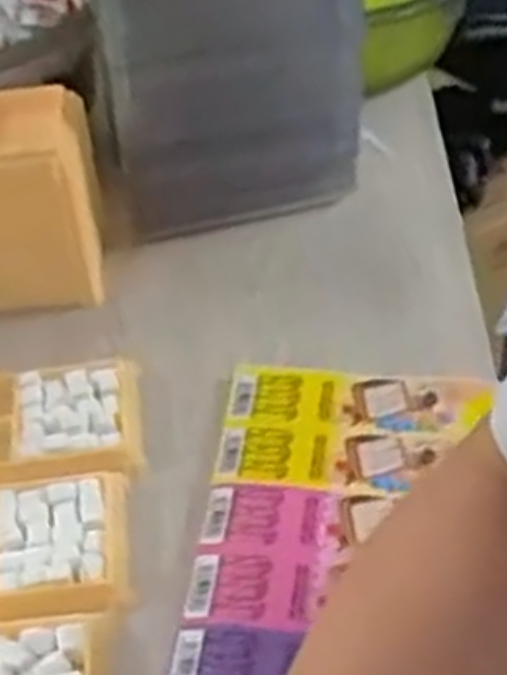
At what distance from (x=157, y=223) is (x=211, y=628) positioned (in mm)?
297

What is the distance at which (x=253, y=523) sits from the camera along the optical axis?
478 millimetres

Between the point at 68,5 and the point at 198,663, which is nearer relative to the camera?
the point at 198,663

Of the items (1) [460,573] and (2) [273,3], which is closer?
(1) [460,573]

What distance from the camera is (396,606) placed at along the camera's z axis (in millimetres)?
339

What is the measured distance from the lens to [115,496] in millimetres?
491

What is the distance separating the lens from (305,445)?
51.6cm

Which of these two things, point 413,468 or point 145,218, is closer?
point 413,468

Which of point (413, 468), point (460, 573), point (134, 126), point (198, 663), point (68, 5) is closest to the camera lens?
point (460, 573)

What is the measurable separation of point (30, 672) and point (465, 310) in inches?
13.29

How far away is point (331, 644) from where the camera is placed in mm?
333

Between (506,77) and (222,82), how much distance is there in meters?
0.93

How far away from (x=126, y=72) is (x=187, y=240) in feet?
0.37

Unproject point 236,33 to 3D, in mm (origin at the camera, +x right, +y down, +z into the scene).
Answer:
(-10, -167, 612)

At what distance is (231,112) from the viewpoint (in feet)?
2.06

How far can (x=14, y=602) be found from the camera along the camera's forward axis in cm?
45.0

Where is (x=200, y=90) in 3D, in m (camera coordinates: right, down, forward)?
(-0.031, -0.139, 0.619)

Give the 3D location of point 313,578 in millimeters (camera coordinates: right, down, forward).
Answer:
(26, 104, 455)

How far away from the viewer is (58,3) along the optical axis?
2.584ft

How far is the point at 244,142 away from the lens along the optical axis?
2.084 ft

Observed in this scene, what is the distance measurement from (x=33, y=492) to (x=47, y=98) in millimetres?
244

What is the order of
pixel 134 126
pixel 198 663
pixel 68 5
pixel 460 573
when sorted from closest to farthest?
pixel 460 573 → pixel 198 663 → pixel 134 126 → pixel 68 5

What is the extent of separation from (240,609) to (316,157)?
1.025 feet
